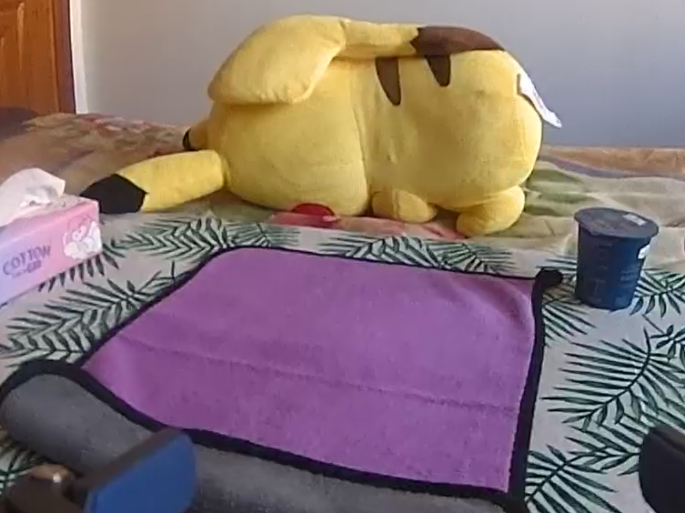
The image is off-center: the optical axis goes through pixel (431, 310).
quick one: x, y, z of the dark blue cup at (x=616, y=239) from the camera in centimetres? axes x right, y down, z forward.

(14.2, -2.6, 47.7)

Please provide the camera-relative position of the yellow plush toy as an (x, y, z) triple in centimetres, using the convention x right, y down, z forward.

(-7.5, -16.6, 68.5)

